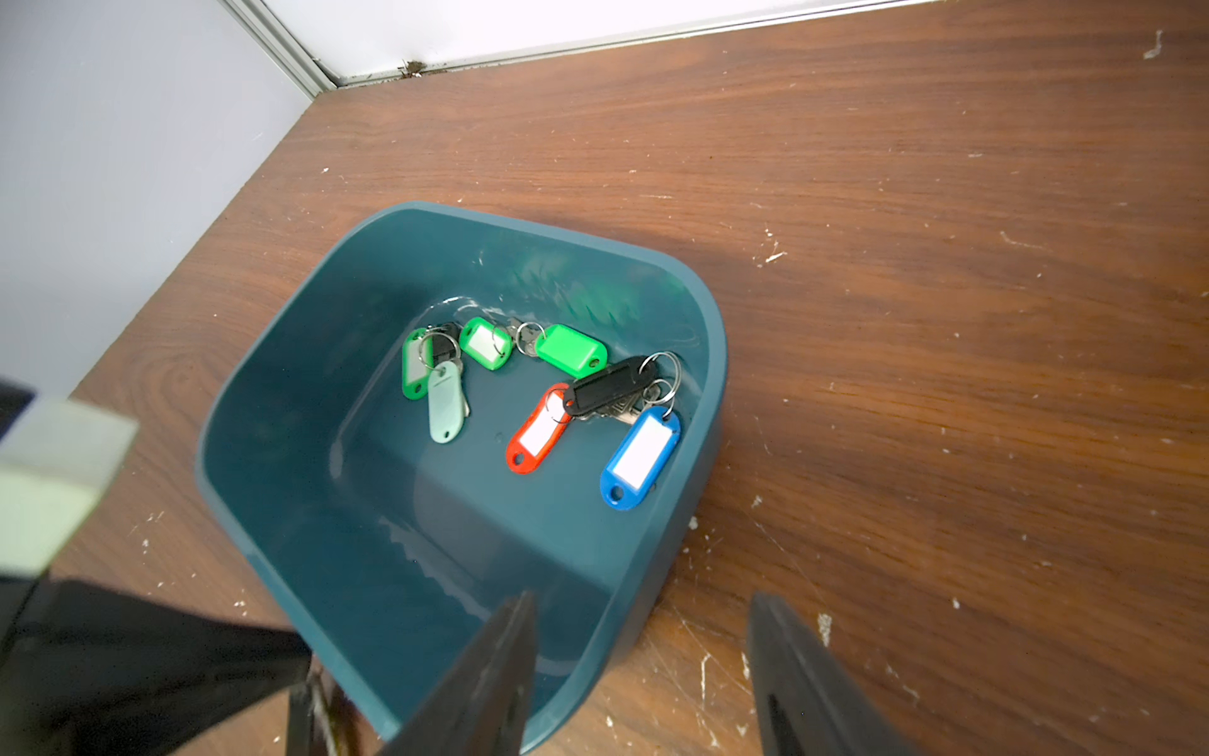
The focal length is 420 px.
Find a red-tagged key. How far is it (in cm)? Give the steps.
Pixel: (535, 439)
Endpoints: (512, 470), (563, 401)
Span in the image = sqrt((563 - 512)^2 + (470 - 401)^2) = 86 px
Actual span ≈ 4.3 cm
Depth = focal length * actual span / span in the image = 420 * 4.3 / 86 = 21.0 cm
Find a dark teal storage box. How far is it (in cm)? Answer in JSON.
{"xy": [392, 531], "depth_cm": 22.9}
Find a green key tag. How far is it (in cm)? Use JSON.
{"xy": [485, 339], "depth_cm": 25.7}
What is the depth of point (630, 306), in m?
0.19
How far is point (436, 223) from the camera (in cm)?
23.8
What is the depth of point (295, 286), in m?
0.40
